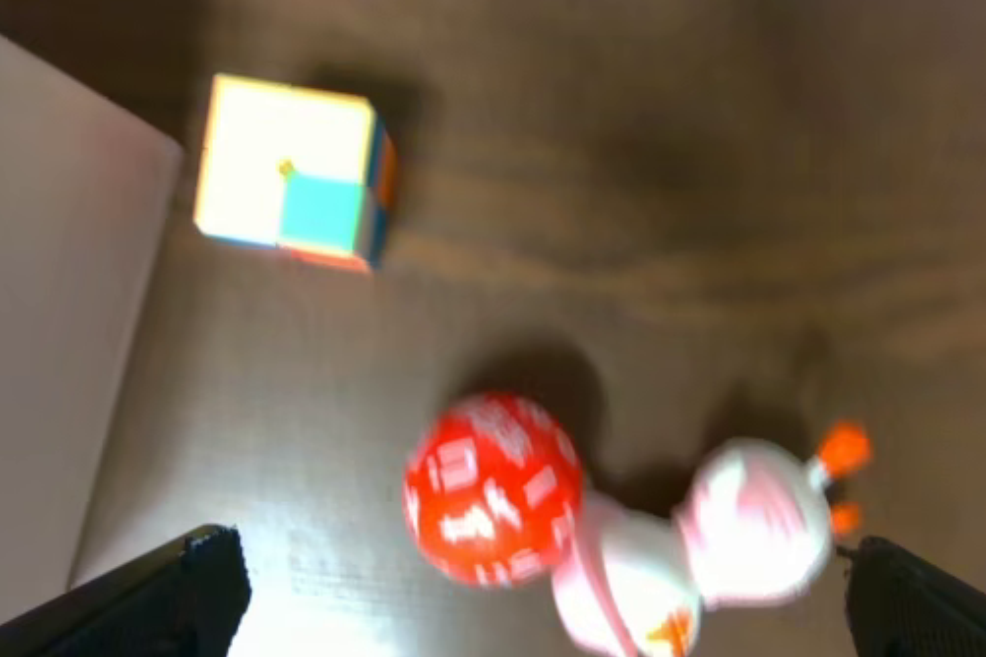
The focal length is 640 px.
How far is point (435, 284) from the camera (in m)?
0.26
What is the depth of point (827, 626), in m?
0.28
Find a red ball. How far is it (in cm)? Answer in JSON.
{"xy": [493, 482], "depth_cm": 19.8}
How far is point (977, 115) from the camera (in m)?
0.27
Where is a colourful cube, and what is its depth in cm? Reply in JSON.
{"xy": [296, 181], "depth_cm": 20.3}
